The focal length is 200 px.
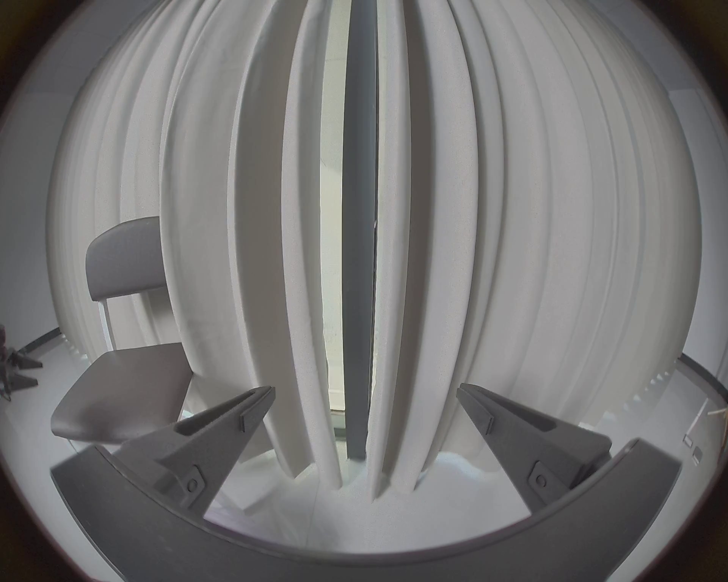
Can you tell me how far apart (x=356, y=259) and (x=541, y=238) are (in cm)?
38.3

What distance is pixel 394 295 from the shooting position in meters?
0.235

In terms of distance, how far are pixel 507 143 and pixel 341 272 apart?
0.434 meters

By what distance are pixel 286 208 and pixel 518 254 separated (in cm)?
42.8

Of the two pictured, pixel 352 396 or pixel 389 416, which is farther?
pixel 352 396

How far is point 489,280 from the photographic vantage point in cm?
31.4

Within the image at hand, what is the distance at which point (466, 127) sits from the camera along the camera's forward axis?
20.5 centimetres

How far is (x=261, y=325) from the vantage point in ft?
1.083

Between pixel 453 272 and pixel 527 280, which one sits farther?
pixel 527 280

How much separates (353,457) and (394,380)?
55.7 cm

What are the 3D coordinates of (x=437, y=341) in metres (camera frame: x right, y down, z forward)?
(0.116, 0.079, 0.295)

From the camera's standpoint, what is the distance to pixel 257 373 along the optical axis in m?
0.339

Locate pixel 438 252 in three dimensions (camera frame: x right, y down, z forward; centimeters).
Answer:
(11.1, -6.0, 28.1)

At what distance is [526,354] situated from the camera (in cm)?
36.0

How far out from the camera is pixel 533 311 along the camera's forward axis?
0.339m

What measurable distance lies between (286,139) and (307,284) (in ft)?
0.692

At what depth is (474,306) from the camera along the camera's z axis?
0.326 m

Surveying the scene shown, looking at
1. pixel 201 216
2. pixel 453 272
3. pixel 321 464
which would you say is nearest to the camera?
pixel 453 272

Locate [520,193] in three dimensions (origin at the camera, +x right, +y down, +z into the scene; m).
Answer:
(0.304, -0.192, 0.293)

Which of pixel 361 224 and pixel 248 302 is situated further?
pixel 361 224

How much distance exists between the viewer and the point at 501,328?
373 millimetres

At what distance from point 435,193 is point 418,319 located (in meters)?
0.206

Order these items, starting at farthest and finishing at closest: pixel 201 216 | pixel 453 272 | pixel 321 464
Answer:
pixel 321 464 → pixel 201 216 → pixel 453 272
